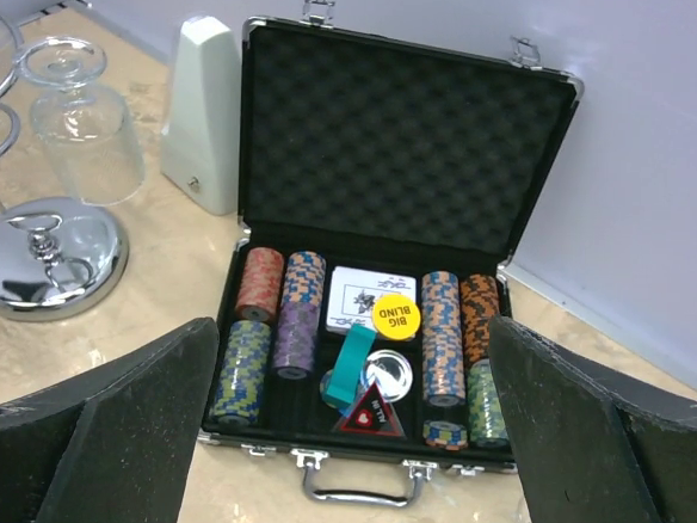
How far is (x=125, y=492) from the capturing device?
0.298ft

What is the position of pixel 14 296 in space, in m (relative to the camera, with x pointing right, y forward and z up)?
(-0.317, 0.446, -0.034)

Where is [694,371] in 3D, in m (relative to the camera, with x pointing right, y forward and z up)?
(0.402, 0.531, -0.128)

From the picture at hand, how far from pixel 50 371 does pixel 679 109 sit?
0.602 metres

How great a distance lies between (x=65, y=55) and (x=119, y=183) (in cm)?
9.8

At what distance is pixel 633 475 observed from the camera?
71 mm

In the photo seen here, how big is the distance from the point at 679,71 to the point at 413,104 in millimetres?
217

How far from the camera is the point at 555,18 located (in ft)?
1.329

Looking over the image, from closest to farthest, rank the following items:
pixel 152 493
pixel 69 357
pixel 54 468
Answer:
pixel 54 468, pixel 152 493, pixel 69 357

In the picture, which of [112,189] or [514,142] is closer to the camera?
[112,189]

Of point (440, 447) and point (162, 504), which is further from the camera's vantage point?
point (440, 447)

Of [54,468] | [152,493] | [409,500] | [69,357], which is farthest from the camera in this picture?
[69,357]

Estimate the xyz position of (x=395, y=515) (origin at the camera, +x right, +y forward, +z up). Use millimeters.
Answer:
(41, 401, -221)

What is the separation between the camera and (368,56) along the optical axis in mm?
404

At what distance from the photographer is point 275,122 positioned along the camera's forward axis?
44.1cm

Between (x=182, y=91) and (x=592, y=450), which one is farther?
(x=182, y=91)

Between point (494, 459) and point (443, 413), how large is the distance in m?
0.063

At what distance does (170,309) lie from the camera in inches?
18.87

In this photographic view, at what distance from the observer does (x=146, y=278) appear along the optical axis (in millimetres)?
495

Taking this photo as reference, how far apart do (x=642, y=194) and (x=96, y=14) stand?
0.806 m

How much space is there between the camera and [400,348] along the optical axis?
1.544ft

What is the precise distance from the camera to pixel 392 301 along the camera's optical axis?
48.2 cm

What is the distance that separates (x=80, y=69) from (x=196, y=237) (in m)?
0.239
